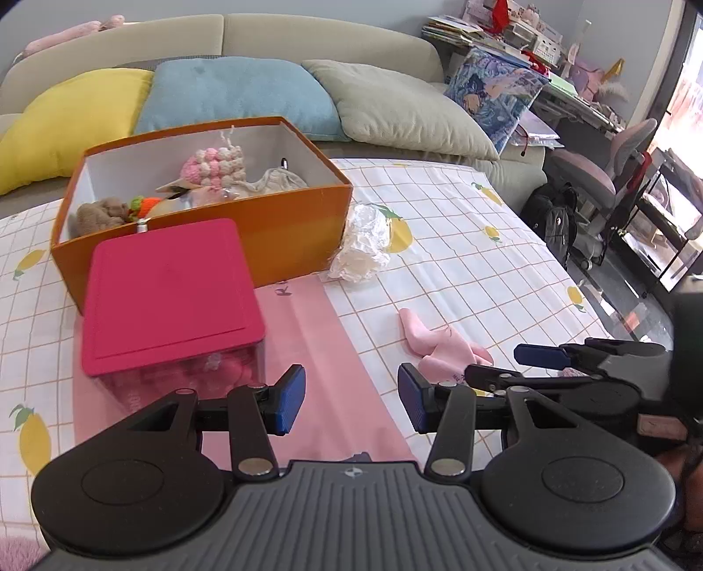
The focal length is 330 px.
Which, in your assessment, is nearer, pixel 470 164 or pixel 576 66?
pixel 470 164

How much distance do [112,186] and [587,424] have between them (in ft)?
1.69

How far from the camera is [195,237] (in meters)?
0.22

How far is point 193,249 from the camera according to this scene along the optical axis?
210 millimetres

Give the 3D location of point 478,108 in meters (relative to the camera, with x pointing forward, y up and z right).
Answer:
(0.834, 0.565, 0.383)

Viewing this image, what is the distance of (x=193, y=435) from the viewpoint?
72 mm

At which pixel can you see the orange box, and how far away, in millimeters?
[281, 220], 294 millimeters

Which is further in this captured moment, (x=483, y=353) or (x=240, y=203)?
(x=483, y=353)

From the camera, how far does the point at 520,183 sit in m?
0.93

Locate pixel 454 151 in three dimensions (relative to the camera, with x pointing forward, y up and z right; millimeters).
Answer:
(710, 343, 246)

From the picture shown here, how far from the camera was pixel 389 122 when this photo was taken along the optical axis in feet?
1.99

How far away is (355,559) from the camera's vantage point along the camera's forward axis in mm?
38

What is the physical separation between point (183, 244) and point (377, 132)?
0.52 meters

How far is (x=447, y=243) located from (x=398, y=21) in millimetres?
1391

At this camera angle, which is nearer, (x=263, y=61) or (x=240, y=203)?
(x=240, y=203)

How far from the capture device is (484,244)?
503 millimetres

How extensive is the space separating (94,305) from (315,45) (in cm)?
125.6

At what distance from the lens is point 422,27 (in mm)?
1195
